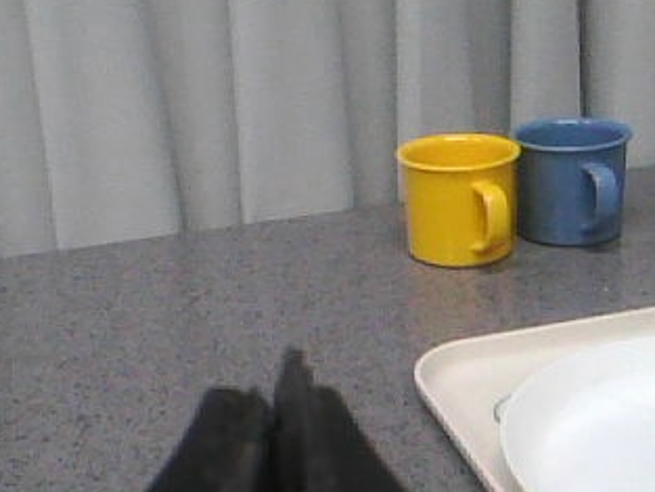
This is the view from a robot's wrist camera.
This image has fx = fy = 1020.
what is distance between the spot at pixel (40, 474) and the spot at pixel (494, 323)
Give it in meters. 0.26m
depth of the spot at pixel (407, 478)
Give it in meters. 0.44m
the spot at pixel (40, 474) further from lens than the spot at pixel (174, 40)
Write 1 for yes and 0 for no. 0
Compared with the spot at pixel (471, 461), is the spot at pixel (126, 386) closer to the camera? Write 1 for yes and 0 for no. 0
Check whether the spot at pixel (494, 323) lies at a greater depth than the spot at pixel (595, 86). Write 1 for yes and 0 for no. 0
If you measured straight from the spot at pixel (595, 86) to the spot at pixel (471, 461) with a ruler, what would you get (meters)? 0.46m
